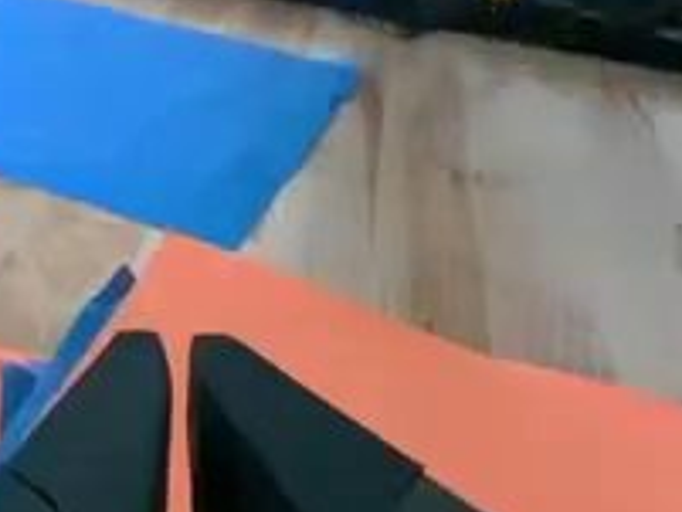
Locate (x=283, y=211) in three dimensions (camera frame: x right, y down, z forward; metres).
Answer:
(-0.026, -0.019, 0.481)

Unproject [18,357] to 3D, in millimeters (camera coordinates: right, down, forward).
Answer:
(-105, 34, 352)

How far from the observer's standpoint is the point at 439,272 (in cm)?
46.1

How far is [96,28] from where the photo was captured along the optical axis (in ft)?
2.06

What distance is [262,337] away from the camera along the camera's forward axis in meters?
0.39

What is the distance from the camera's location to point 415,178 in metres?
0.54

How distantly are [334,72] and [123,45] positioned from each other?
12.1 centimetres

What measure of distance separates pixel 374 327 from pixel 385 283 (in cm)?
4.0

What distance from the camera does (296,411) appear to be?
8.8 cm

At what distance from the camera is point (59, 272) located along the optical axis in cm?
39.9

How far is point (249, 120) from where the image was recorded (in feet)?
1.83

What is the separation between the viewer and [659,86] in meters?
0.73

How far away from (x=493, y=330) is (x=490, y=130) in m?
0.20

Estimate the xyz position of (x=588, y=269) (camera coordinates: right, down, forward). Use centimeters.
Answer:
(9.7, 0.5, 49.2)

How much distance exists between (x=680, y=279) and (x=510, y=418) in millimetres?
154

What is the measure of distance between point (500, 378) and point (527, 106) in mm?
289

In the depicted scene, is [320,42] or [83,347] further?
[320,42]

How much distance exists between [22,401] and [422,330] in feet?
0.51

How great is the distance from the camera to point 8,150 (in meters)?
0.47
